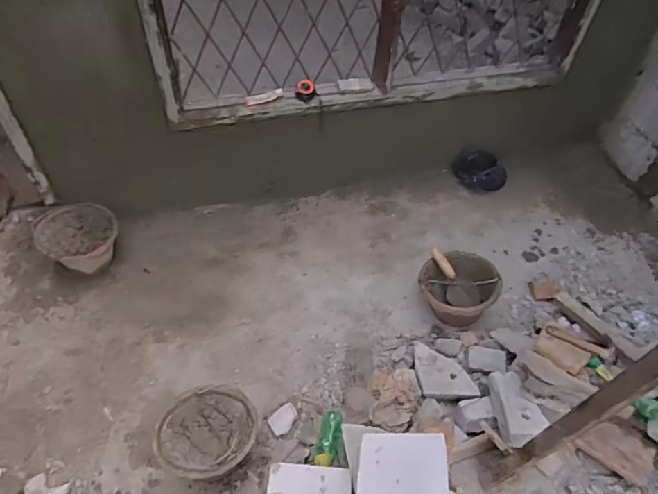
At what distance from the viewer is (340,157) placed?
2.111m

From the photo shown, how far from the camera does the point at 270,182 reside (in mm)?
2141

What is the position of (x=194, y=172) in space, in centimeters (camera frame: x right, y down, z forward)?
(-54.8, -30.4, 199.8)

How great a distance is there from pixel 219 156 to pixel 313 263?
0.575 metres

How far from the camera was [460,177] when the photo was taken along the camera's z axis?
91.14 inches

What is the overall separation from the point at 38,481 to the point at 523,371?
1411mm

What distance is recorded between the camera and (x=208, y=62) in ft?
5.618

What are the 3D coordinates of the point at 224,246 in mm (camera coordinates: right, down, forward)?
(-430, -1, 2016)

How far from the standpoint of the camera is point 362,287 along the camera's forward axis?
1861 millimetres

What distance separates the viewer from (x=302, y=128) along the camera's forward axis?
6.515 ft

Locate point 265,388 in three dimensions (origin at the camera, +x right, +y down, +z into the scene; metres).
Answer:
(-0.202, 0.448, 1.555)

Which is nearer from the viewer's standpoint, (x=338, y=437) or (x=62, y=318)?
(x=338, y=437)

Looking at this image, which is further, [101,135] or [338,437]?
[101,135]

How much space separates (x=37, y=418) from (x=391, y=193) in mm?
1583

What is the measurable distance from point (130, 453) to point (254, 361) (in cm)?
44.4

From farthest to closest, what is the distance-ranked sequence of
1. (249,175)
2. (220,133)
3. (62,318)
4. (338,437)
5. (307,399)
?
(249,175), (220,133), (62,318), (307,399), (338,437)

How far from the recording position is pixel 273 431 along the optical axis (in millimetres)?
1445

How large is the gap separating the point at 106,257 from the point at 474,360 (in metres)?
1.371

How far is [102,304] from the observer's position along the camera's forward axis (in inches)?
69.69

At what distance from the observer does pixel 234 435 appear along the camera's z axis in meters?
1.287

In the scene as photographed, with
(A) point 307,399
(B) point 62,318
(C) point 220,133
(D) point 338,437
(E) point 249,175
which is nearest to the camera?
(D) point 338,437

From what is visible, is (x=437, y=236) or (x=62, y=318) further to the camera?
(x=437, y=236)

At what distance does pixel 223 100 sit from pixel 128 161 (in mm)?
424
